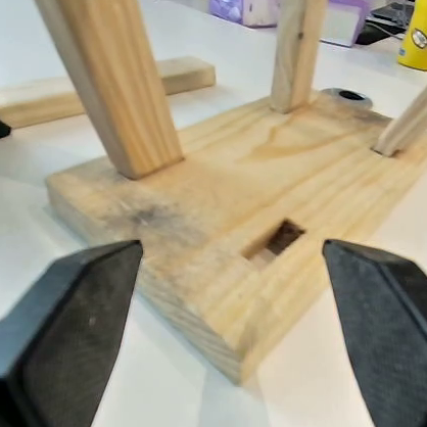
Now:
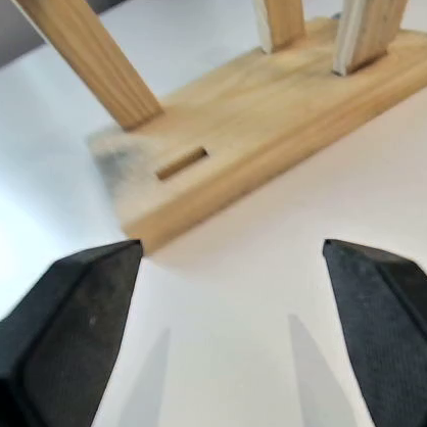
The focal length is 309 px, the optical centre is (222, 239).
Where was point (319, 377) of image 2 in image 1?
out of view
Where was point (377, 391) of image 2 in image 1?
on the gripper
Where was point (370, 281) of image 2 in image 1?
on the gripper
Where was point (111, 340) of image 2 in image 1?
on the gripper
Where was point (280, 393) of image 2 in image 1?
out of view
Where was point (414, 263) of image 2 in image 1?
on the gripper
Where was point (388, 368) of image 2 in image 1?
on the gripper
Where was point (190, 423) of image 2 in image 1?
out of view
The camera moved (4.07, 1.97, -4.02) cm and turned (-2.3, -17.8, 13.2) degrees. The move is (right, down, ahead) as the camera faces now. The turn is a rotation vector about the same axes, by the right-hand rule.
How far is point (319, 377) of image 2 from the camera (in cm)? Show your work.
Same point in image 1: out of view, so can't triangulate
Estimated depth ≈ 11.2 cm
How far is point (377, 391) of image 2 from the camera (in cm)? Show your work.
Same point in image 1: it moves with the camera, so can't triangulate
Estimated depth ≈ 6.8 cm
